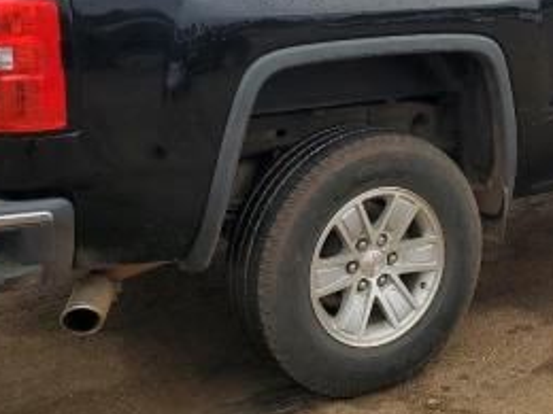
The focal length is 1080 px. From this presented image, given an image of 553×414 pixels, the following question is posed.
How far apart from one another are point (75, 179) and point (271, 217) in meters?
0.57

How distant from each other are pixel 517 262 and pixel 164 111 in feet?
7.07

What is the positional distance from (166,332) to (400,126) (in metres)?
1.14

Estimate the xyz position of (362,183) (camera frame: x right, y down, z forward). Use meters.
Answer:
(0.25, -0.07, 3.16)

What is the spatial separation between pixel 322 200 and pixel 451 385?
0.77 m

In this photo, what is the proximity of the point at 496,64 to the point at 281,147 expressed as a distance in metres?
0.72

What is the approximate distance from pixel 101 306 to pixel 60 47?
2.43 ft

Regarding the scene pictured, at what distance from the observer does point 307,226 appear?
311cm

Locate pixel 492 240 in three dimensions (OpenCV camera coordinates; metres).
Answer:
(0.96, 0.15, 4.75)

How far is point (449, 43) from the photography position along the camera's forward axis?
3.20 meters

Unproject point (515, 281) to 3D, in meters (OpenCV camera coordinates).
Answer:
(0.95, 0.30, 4.28)

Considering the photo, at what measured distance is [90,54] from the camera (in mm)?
2744

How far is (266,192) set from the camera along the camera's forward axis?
317 centimetres

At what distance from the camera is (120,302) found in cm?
429

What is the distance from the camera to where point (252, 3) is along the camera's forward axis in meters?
2.90

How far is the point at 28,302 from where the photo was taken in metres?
4.30

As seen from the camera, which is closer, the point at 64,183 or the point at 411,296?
the point at 64,183

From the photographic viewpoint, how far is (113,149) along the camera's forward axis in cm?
284

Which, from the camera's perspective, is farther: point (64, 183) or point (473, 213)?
point (473, 213)

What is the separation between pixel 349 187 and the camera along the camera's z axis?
10.3ft

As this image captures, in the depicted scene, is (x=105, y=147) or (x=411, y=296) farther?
(x=411, y=296)
